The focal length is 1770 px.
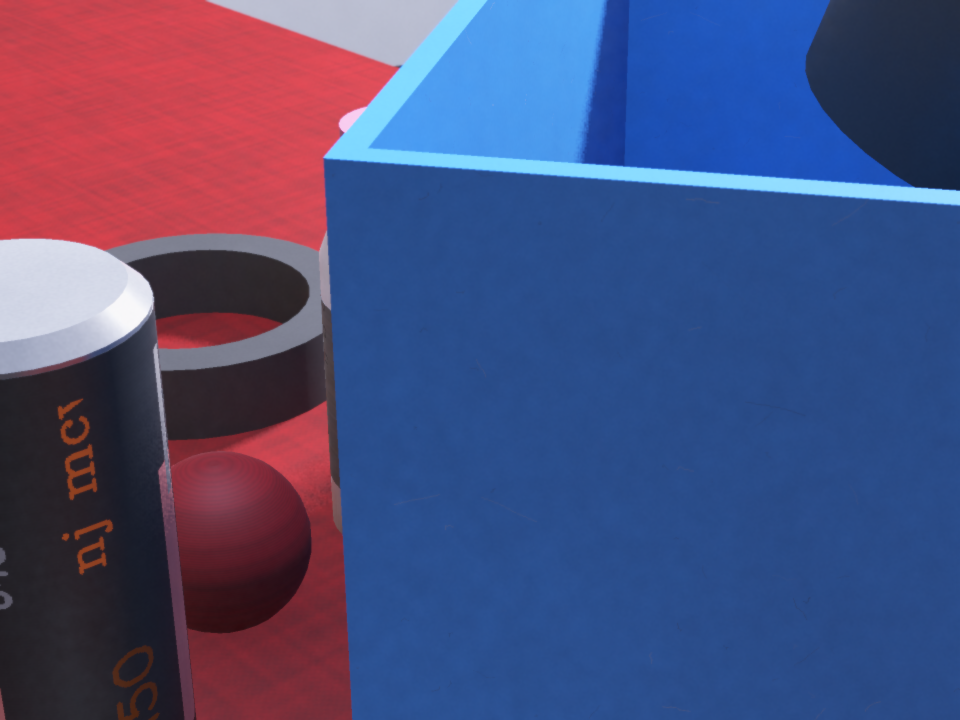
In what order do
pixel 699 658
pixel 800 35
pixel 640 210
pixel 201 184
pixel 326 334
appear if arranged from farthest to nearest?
pixel 201 184
pixel 800 35
pixel 326 334
pixel 699 658
pixel 640 210

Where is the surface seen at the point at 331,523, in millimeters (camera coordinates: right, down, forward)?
(-42, 46, 497)

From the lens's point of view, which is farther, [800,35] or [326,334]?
[800,35]

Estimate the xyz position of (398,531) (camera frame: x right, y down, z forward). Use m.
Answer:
(-0.014, 0.029, 0.303)

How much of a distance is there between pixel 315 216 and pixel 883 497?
17.53 inches

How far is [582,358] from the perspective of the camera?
0.918 ft

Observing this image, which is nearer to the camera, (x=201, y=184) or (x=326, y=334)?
(x=326, y=334)

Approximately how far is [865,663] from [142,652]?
135 mm

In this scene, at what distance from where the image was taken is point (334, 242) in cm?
28.0

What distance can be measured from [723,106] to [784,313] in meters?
0.30

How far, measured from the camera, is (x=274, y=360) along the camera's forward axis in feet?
1.77

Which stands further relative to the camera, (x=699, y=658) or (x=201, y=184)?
(x=201, y=184)

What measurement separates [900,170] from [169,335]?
294mm

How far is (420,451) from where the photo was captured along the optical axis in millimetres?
294

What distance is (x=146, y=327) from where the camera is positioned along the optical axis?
317mm

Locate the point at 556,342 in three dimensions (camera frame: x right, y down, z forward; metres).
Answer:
(0.012, -0.003, 0.280)

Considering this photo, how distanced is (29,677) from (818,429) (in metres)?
0.15

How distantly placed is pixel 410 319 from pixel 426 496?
0.03m

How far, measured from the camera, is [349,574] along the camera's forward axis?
12.17 inches

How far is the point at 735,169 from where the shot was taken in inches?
22.48

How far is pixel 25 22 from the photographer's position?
942 millimetres

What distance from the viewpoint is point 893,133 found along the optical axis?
38.9cm

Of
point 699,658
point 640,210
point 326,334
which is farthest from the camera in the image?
point 326,334
